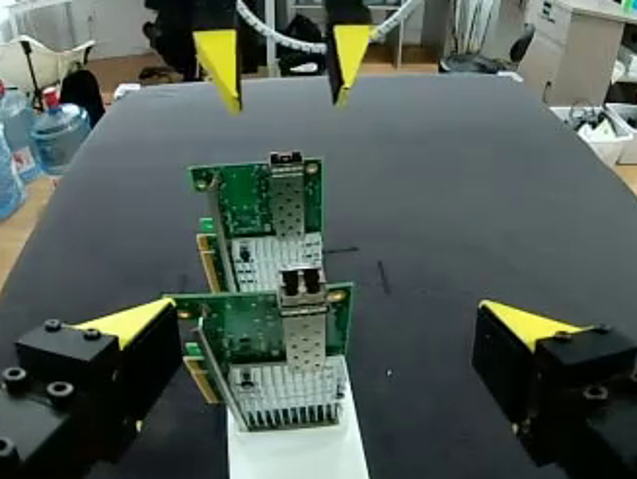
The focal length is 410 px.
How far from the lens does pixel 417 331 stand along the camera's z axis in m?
0.295

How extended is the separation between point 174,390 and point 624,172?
7.380 feet

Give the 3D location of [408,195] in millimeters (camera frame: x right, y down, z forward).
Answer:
(91, -43, 407)

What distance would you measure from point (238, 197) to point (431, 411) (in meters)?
0.184

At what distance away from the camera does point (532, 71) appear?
5.695 feet

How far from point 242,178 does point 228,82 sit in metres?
0.047

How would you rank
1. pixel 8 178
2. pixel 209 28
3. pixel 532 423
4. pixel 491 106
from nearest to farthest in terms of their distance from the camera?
pixel 532 423 → pixel 209 28 → pixel 491 106 → pixel 8 178

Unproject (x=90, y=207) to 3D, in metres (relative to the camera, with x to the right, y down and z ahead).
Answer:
(-0.243, -0.024, 0.389)

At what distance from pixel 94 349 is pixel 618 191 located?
0.532 metres

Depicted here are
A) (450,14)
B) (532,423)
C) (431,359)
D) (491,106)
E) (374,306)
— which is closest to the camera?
(532,423)

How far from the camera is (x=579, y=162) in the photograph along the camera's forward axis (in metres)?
0.447

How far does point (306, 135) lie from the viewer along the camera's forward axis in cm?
48.9

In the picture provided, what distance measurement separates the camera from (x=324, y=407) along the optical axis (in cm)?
20.3

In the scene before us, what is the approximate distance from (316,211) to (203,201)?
0.731ft

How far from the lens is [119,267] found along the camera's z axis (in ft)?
1.097

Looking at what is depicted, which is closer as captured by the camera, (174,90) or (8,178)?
(174,90)

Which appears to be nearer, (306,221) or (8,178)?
(306,221)

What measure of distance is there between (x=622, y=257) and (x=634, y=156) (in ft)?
6.406

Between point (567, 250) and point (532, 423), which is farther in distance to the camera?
point (567, 250)

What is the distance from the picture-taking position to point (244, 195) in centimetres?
20.1

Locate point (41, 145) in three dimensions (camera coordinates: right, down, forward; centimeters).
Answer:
(-107.6, -31.0, 129.8)

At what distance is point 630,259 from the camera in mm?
328

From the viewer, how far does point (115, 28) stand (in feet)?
8.325
